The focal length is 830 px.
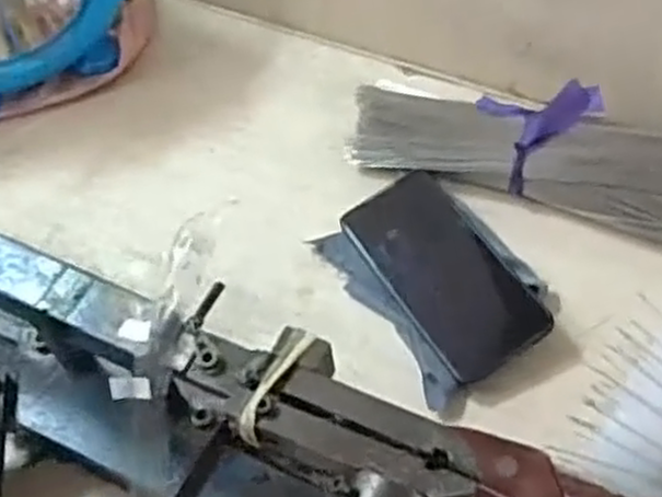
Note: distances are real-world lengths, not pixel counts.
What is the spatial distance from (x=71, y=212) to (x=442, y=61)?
1.076 ft

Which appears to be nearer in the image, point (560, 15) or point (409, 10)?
point (560, 15)

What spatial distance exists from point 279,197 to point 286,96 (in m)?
0.11

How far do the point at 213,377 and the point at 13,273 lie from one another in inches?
4.81

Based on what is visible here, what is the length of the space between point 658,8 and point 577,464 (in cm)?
32.3

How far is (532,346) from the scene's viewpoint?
1.829 ft

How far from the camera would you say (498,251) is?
1.953 ft

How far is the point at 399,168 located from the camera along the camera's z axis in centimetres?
63.5

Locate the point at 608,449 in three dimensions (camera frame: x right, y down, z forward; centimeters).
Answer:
(16.4, 11.8, 48.2)

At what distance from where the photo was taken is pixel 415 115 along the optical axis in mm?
626

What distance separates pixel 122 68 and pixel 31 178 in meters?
0.12

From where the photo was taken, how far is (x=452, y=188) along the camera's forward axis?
632mm

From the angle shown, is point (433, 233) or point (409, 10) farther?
point (409, 10)

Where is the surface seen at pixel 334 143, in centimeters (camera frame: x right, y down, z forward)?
(0.3, -8.4, 66.7)

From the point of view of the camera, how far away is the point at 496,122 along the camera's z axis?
0.61 meters

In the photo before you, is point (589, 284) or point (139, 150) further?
point (139, 150)

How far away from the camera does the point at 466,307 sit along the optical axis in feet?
1.85

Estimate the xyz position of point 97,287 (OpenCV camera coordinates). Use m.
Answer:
(-0.117, 0.020, 0.422)

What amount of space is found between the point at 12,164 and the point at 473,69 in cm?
38.9

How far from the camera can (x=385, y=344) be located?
0.56 metres

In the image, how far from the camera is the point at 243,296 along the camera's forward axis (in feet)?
1.96
